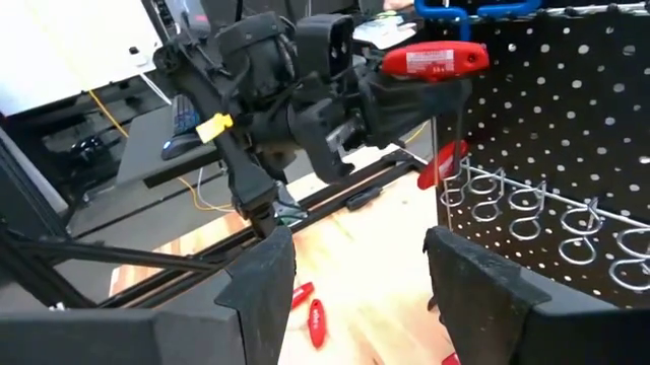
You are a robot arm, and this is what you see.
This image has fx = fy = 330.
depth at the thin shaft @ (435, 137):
0.381 m
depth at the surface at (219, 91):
0.418 m
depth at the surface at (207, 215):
2.253 m
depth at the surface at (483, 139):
0.334 m
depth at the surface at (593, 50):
0.227 m
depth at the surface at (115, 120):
2.505 m
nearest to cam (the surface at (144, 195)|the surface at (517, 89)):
the surface at (517, 89)
